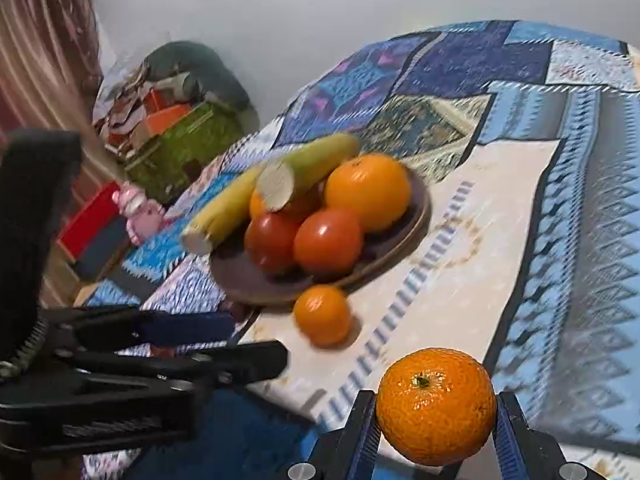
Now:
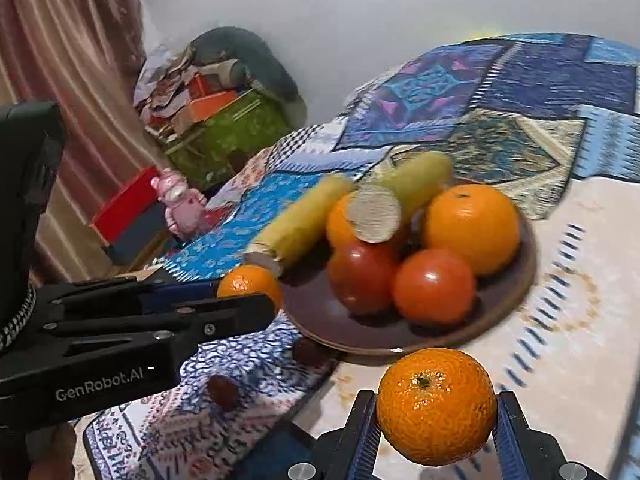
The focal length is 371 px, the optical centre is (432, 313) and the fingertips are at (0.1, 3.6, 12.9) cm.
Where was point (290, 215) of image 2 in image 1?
[218, 200]
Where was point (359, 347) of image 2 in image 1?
[272, 300]
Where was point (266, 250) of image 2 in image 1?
[198, 230]
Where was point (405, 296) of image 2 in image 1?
[302, 250]
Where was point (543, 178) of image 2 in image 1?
[446, 148]
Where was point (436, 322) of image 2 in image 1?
[330, 270]
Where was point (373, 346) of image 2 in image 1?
[282, 297]
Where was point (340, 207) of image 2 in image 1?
[255, 186]
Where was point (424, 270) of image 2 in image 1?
[318, 226]
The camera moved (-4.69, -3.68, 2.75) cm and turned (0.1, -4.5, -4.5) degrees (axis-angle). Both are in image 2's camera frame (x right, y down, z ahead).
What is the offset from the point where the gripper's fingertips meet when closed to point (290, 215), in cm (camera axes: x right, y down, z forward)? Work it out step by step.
In image 1: (218, 200)
Lens distortion: too large to triangulate
Depth by eye ≈ 25.9 cm
Right of the camera ≈ -10.8 cm
Down from the camera ≈ -7.4 cm
Offset = (right, down, depth) - fingertips = (-10.8, -7.4, 25.9) - (0.1, 3.6, 12.9) = (-10.9, -11.0, 13.0) cm
Is that point where the fingertips would close? no
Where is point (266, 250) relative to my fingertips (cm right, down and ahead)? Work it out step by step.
In image 1: (198, 230)
Lens distortion: too large to triangulate
Depth by eye ≈ 23.8 cm
Right of the camera ≈ -11.6 cm
Down from the camera ≈ -4.4 cm
Offset = (right, down, depth) - fingertips = (-11.6, -4.4, 23.8) - (0.1, 3.6, 12.9) = (-11.7, -8.0, 10.9) cm
Is that point where the fingertips would close? no
